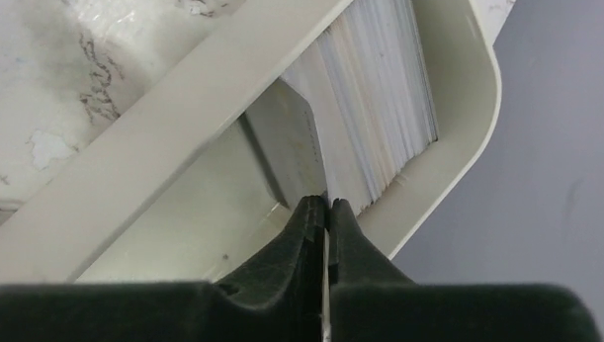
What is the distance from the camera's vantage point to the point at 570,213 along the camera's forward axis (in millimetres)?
246

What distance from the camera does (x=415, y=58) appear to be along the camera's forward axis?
181mm

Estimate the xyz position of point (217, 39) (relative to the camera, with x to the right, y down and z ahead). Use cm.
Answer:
(-3.5, -5.6, 18.2)

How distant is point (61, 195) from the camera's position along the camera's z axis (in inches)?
6.49

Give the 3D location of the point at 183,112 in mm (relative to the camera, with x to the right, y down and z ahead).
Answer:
(-40, -20, 151)

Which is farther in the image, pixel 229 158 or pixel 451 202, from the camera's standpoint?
pixel 451 202

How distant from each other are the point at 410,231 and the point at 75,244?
126 millimetres

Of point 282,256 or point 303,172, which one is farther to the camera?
point 303,172

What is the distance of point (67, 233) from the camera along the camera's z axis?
140mm

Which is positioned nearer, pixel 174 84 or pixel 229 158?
pixel 174 84

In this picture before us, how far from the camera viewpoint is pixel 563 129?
0.27 m

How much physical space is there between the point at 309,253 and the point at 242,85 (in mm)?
64

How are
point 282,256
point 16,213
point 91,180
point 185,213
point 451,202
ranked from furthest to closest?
point 451,202 → point 185,213 → point 16,213 → point 91,180 → point 282,256

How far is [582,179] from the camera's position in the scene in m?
0.25

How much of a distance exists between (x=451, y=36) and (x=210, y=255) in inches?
6.26

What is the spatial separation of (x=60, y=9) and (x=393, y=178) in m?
0.15

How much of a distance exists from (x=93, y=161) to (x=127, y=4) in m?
0.06

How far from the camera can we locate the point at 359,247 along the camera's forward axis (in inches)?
3.81

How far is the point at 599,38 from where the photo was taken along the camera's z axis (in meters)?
0.26

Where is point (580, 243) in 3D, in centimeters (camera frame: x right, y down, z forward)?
(16.4, 4.3, 23.7)

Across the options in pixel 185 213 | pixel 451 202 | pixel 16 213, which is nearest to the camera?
pixel 16 213

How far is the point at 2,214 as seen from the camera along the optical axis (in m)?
0.18
